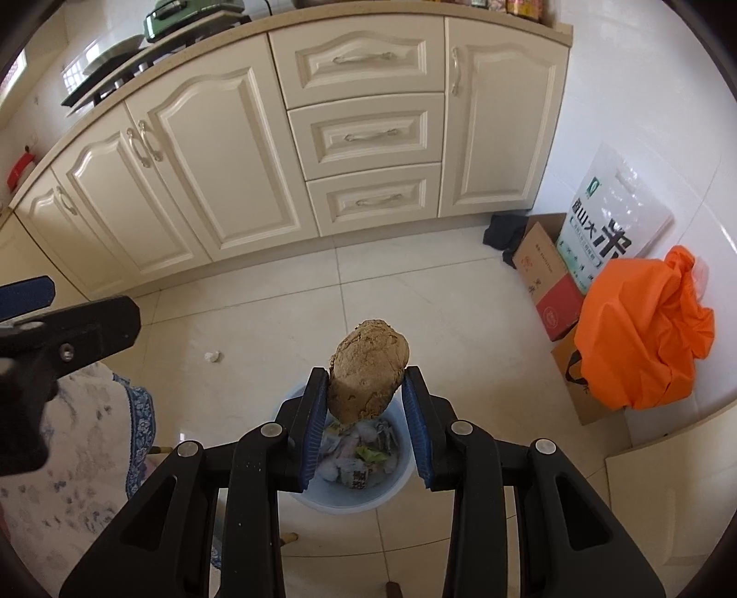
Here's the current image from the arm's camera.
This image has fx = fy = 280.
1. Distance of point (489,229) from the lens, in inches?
It's roughly 36.4in from the lens.
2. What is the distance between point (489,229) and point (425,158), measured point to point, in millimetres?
Looks like 378mm.
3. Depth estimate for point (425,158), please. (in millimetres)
Around 715mm.
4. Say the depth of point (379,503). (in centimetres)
Maybe 34.3cm.
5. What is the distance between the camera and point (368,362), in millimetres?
The depth is 110mm.
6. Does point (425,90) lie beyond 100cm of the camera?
No.
